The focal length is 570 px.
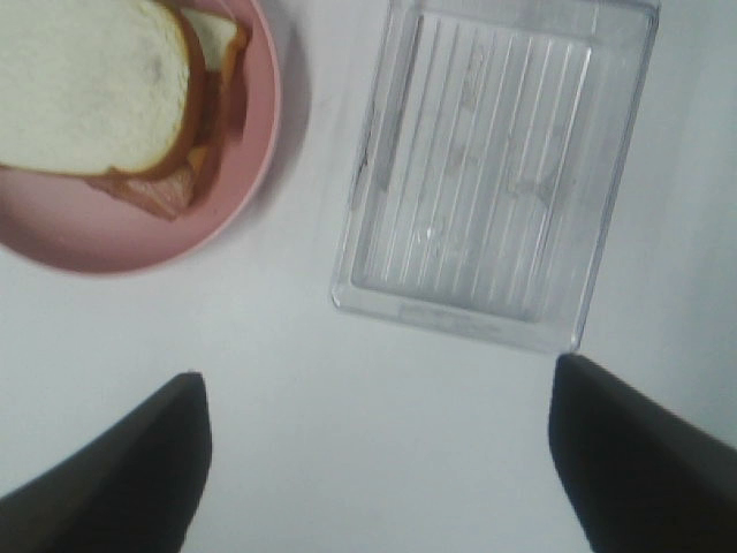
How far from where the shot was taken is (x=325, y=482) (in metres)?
0.360

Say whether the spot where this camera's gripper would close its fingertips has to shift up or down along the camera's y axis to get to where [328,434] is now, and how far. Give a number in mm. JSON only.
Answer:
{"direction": "down", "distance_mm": 79}

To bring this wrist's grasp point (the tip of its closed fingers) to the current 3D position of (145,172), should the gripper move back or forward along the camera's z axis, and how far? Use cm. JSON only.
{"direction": "forward", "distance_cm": 17.7}

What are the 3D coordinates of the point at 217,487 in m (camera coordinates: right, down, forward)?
(-0.095, 0.145, 0.362)

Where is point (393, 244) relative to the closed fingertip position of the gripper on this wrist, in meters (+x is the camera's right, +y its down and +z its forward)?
(0.015, -0.038, 0.227)

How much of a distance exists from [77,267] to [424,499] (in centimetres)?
24.7

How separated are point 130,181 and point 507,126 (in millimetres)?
217

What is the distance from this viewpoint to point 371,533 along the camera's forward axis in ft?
1.184

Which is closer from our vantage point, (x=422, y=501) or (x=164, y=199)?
(x=164, y=199)

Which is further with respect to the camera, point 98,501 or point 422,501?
point 422,501

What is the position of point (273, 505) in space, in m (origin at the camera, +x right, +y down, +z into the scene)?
(-0.059, 0.155, 0.362)

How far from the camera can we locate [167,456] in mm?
98

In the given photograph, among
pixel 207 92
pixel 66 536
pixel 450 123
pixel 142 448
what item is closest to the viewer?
pixel 66 536

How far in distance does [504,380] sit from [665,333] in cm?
9.8

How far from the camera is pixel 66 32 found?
29.0 cm

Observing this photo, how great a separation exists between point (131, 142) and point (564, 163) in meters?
0.239

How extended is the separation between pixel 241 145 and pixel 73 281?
13.4cm

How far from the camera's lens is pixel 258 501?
14.26 inches

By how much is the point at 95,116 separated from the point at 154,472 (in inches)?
9.76

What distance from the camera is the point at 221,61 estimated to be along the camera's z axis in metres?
0.317

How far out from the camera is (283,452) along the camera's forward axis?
35.9 cm

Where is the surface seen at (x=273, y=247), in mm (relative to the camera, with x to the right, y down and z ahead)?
(-58, -5, 350)

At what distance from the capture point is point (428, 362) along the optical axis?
0.352 meters

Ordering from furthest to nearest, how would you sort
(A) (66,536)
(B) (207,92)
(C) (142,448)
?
(B) (207,92)
(C) (142,448)
(A) (66,536)

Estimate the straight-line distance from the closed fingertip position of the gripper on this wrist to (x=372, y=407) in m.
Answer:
0.243

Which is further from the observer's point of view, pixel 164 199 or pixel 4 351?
pixel 4 351

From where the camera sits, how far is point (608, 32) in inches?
13.14
